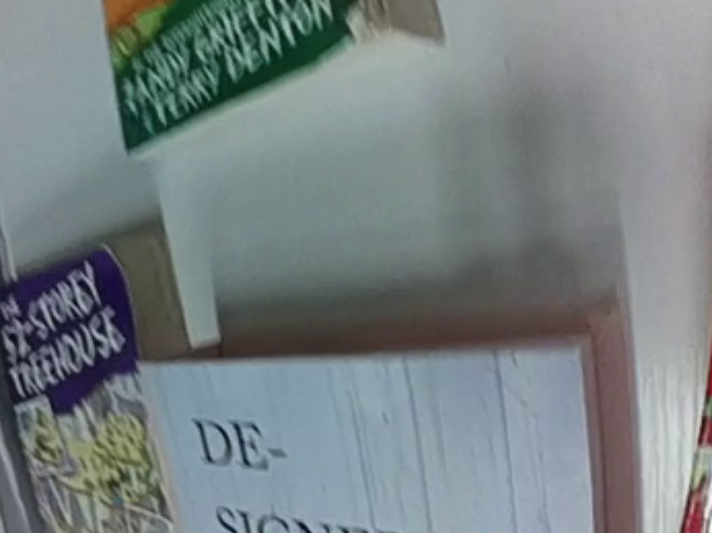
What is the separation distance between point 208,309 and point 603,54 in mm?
178

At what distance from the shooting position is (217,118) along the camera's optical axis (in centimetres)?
23.5

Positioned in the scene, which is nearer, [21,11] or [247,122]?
[247,122]

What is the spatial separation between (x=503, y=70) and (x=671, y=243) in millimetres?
70

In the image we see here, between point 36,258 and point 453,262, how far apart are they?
236 millimetres

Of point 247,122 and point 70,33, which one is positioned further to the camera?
point 70,33

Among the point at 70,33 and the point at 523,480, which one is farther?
the point at 70,33

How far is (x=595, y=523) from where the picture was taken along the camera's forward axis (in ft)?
0.534

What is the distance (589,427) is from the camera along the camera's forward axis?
0.530 feet

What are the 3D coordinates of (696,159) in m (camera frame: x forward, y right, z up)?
(0.176, 0.093, 0.029)

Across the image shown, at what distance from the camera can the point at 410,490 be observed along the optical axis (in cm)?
18.6

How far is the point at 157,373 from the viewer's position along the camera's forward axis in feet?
0.769

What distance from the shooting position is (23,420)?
338 mm

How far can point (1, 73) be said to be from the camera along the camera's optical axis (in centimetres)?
35.3

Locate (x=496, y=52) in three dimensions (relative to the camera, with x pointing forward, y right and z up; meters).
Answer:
(0.204, 0.043, 0.064)

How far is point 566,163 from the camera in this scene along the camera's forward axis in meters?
0.197

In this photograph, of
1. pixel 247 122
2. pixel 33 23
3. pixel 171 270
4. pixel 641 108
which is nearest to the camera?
pixel 641 108

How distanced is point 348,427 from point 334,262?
69 mm

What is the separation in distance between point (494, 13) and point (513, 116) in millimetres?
32

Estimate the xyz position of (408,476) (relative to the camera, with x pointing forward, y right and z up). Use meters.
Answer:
(0.186, 0.015, -0.057)

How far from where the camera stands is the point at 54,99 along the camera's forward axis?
32.5 cm

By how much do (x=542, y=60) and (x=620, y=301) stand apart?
2.86 inches

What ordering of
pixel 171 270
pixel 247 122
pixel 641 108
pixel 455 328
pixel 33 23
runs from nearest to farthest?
1. pixel 641 108
2. pixel 455 328
3. pixel 247 122
4. pixel 171 270
5. pixel 33 23
